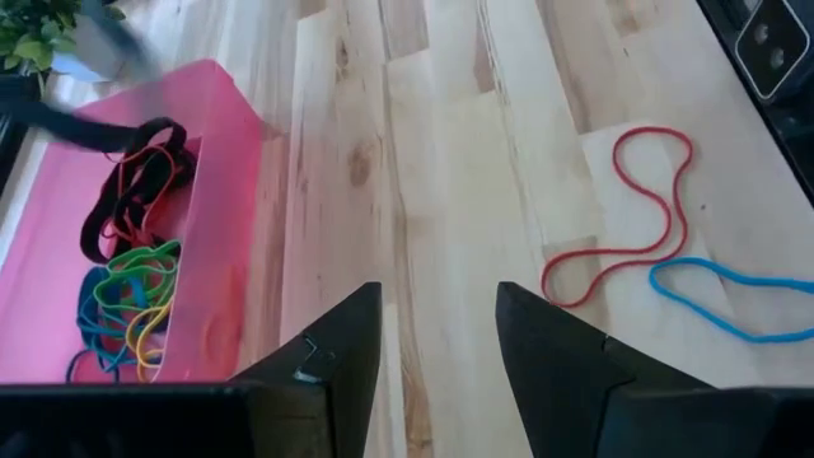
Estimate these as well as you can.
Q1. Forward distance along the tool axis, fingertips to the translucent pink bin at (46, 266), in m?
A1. Approximately 0.220 m.

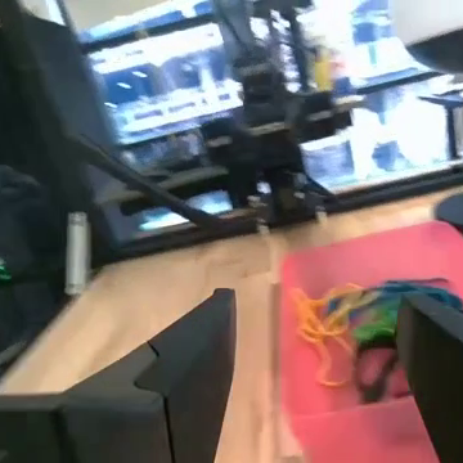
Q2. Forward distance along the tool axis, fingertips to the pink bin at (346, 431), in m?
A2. Approximately 0.086 m.

